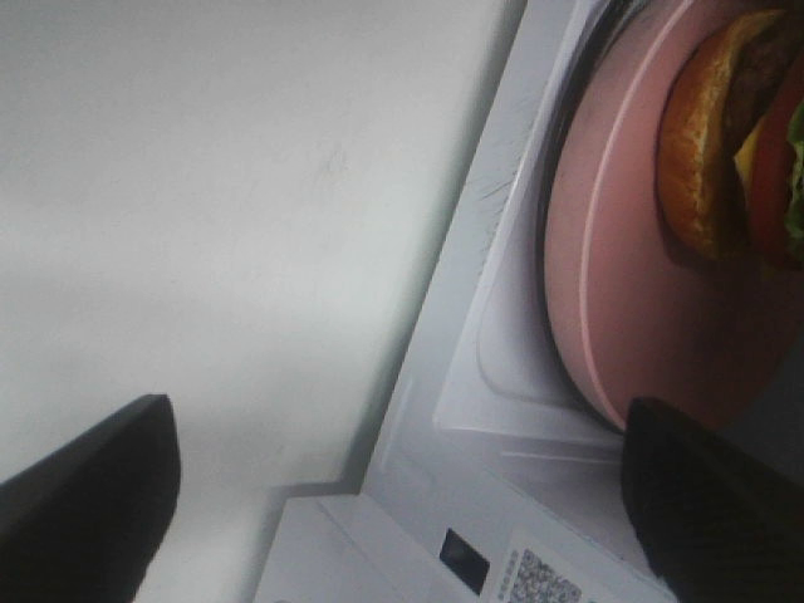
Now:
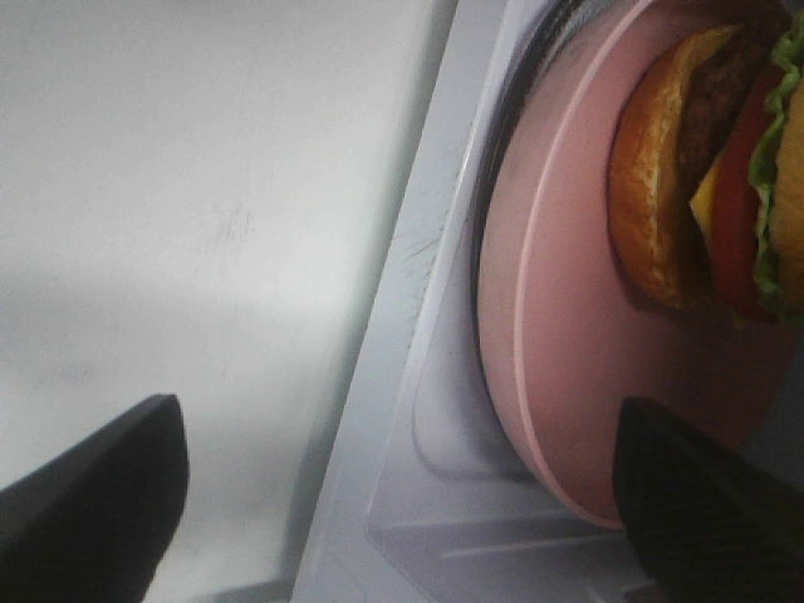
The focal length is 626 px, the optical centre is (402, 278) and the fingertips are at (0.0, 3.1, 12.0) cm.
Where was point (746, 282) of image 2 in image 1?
[778, 230]
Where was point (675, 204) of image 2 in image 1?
[718, 161]
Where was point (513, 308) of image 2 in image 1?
[582, 238]
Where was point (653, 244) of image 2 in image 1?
[697, 197]
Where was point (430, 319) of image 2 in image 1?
[499, 251]
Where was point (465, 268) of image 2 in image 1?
[532, 209]
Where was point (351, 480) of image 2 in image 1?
[420, 388]
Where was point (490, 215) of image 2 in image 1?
[563, 157]
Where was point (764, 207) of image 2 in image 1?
[799, 161]
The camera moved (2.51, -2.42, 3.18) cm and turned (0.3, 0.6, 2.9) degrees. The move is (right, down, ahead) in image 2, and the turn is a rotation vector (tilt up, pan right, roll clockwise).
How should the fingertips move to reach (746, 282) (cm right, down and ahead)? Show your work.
In image 1: (778, 230)
Lens distortion: small
Without the rotation = (778, 230) rotated by (-0.3, -0.6, -2.9) degrees = (766, 215)
Parallax in y = 215 - 282 = -67 px
Pixels from centre = 215 - 278 = -63 px
Depth = (focal length * move down - pixels from centre * move ahead) / parallax = (626 * (-2.42) - (-63) * 3.18) / (-67) = (-1514.92 - (-200.34)) / (-67) = -1314.58 / (-67) = 19.6 cm
Right of the camera = (x - centre x) * depth / focal length = (746 - 402) * 19.6 / 626 = 10.8 cm
Down from the camera = (y - centre y) * depth / focal length = (282 - 278) * 19.6 / 626 = 0.1 cm
Offset = (right, down, depth) - fingertips = (10.8, 0.1, 19.6) - (0.0, 3.1, 12.0) = (10.8, -3.0, 7.6) cm
Would the fingertips close on that exact spot? no
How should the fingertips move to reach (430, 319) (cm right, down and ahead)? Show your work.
In image 1: (499, 251)
Lens distortion: small
Without the rotation = (499, 251) rotated by (-0.3, -0.6, -2.9) degrees = (491, 250)
Parallax in y = 250 - 319 = -69 px
Pixels from centre = 250 - 278 = -28 px
Depth = (focal length * move down - pixels from centre * move ahead) / parallax = (626 * (-2.42) - (-28) * 3.18) / (-69) = (-1514.92 - (-89.04)) / (-69) = -1425.88 / (-69) = 20.7 cm
Right of the camera = (x - centre x) * depth / focal length = (430 - 402) * 20.7 / 626 = 0.9 cm
Down from the camera = (y - centre y) * depth / focal length = (319 - 278) * 20.7 / 626 = 1.4 cm
Offset = (right, down, depth) - fingertips = (0.9, 1.4, 20.7) - (0.0, 3.1, 12.0) = (0.9, -1.7, 8.7) cm
Would the fingertips close on that exact spot? no
